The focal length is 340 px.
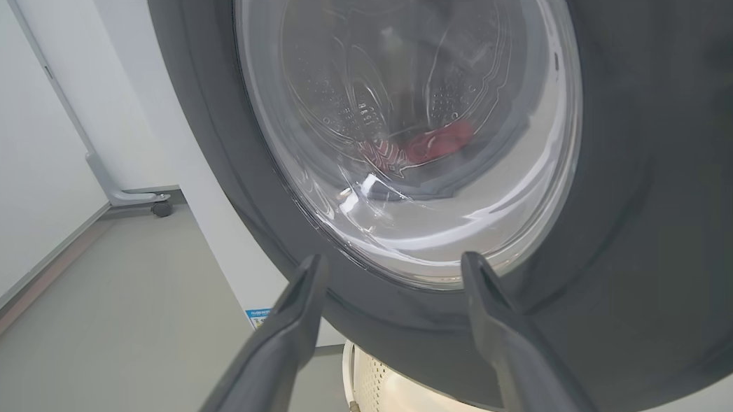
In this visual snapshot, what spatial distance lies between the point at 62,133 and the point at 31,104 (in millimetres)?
103

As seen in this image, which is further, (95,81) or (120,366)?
(95,81)

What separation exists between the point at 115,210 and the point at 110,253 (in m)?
0.228

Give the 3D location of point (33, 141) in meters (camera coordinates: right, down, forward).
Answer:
(-0.841, -0.163, 0.876)

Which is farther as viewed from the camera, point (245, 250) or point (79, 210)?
point (79, 210)

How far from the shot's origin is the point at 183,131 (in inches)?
15.41

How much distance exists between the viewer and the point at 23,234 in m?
0.849

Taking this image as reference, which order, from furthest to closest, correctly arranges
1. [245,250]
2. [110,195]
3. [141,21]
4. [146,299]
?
[110,195] > [146,299] > [245,250] > [141,21]

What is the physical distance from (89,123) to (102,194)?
21.9cm

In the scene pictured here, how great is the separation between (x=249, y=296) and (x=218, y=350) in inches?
6.97

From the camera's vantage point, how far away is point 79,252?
3.024 feet

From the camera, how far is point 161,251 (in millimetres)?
880

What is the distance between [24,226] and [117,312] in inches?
15.15

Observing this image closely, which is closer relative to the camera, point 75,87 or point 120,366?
point 120,366

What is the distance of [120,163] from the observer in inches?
40.97

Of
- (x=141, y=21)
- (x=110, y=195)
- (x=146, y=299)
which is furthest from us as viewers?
(x=110, y=195)

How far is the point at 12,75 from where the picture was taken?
0.814 metres

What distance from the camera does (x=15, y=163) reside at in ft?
2.726

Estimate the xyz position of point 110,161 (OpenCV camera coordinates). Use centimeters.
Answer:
(-76.1, -13.2, 104.3)

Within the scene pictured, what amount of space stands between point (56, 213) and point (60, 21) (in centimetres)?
48.9

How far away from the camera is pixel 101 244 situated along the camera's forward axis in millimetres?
935

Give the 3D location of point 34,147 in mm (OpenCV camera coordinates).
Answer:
(-839, -147, 877)

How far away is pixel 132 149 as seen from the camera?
1.009 meters
